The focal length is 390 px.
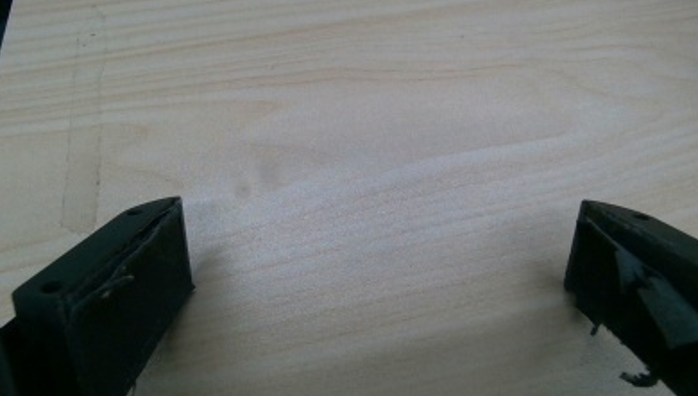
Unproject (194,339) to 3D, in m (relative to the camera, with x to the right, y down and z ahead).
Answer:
(-0.037, 0.034, 0.091)

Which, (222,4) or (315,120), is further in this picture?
(222,4)

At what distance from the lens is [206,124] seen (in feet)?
0.39

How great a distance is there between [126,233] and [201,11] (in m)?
0.10

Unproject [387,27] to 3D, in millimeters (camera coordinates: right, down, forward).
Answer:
(13, -60, 136)

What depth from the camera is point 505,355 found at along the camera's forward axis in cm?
9.1

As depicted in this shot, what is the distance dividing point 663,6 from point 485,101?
0.08 meters

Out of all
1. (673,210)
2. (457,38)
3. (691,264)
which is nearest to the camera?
(691,264)

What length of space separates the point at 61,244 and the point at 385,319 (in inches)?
3.41

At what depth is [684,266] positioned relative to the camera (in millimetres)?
62

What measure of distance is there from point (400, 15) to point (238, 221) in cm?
9.3

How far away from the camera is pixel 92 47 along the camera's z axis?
0.429 feet

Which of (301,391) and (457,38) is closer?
(301,391)

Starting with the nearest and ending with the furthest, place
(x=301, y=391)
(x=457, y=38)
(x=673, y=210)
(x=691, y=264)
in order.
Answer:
(x=691, y=264)
(x=301, y=391)
(x=673, y=210)
(x=457, y=38)

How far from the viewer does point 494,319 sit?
9.5 centimetres

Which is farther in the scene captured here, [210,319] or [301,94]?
[301,94]

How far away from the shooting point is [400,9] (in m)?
0.14

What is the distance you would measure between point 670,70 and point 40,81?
0.682ft

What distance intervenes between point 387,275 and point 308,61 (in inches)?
2.96

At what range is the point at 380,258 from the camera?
0.10m

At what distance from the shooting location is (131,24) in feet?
0.45

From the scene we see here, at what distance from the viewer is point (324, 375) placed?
89 millimetres

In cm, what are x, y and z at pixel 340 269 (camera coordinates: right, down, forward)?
(-0.2, 1.8, 9.9)
